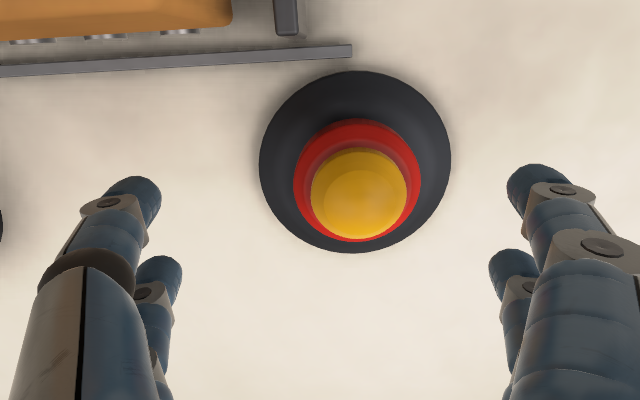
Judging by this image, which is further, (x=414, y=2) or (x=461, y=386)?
(x=461, y=386)

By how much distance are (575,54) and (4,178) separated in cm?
38.1

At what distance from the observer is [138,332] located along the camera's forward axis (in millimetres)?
61

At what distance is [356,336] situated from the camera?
0.947 feet

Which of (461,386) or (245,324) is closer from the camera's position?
(245,324)

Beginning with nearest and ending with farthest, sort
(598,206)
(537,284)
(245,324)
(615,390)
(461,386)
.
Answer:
(615,390) < (537,284) < (598,206) < (245,324) < (461,386)

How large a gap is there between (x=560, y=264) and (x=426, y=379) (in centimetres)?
29.0

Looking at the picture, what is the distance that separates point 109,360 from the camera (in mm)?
50

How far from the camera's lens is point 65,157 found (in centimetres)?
22.6

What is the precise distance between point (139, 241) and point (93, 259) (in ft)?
0.07

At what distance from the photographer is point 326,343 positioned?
293mm

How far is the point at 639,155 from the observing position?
0.21m

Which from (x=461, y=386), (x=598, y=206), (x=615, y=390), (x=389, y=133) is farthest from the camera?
(x=461, y=386)

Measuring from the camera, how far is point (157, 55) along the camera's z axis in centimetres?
18.7

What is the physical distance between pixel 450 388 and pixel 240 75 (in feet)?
1.07

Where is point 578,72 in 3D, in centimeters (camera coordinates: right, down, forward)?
(15.3, -7.5, 19.5)

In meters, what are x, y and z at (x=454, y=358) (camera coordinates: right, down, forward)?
(0.121, 0.142, 0.296)

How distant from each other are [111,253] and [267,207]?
159mm

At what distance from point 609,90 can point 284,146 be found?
199 mm

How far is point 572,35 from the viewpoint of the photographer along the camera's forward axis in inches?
7.37

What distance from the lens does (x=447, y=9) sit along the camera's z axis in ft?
0.60

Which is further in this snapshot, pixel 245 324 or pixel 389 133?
pixel 245 324

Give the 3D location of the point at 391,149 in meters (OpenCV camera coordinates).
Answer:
(0.038, -0.027, 0.176)
